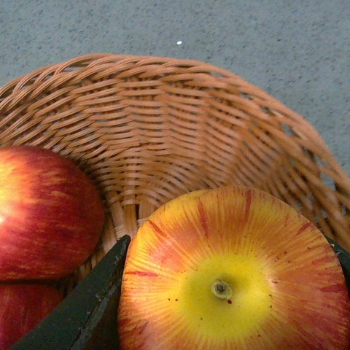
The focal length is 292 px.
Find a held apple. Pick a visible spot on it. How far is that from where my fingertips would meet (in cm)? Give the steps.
Where the fingertips would meet: at (218, 240), depth ≈ 10.2 cm
Held apple: at (233, 280), depth ≈ 7.0 cm
Forward = object depth - fingertip depth = 7.0 - 10.2 = -3.2 cm
Right of the fingertips ≈ 0.1 cm
Down from the fingertips ≈ 0.3 cm
Straight-line distance = sqrt(forward^2 + right^2 + down^2) = sqrt((-3.2)^2 + 0.1^2 + 0.3^2) = 3.2 cm
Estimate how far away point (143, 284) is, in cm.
7.1
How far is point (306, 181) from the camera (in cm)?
13.8
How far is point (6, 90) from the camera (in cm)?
16.5
